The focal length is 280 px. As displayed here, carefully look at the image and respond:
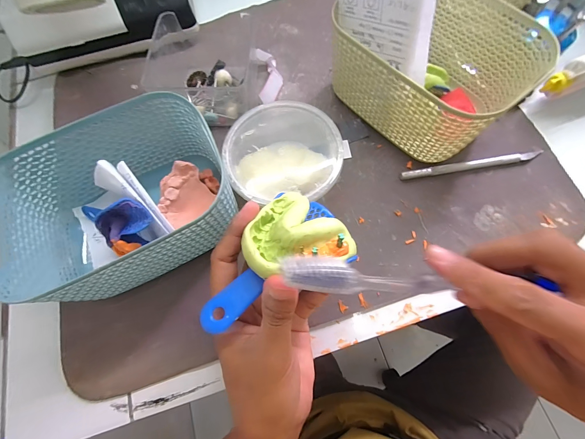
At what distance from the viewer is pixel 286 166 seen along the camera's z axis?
252 mm

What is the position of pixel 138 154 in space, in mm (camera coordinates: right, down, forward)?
(-144, -60, 260)

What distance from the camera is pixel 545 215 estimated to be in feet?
0.835

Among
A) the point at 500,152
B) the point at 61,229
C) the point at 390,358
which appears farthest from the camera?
the point at 390,358

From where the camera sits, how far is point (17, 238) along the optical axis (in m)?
0.214

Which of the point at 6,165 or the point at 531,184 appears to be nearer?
the point at 6,165

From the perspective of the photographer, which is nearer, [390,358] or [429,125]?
[429,125]

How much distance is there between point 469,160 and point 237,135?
228 mm

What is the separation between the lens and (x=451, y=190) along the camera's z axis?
0.266m

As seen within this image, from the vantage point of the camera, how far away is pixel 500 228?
25.3 cm

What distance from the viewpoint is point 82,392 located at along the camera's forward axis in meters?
0.222

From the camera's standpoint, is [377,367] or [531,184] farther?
[377,367]

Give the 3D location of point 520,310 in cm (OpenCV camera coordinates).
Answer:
(10.6, 4.2, 13.0)

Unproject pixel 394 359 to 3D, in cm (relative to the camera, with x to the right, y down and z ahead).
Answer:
(33.1, 45.1, 90.0)

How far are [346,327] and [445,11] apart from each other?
30.7 centimetres

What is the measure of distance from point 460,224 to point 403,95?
4.99 inches

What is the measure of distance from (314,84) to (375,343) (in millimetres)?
864

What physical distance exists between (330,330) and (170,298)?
0.471 ft

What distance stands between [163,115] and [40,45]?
21.2 cm

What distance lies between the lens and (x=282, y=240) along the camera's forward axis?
0.565 feet

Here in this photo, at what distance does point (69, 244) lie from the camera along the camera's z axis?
0.253 meters

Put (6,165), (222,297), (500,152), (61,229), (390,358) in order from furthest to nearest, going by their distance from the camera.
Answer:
(390,358) > (500,152) > (61,229) > (6,165) > (222,297)

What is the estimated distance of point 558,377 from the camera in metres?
0.143
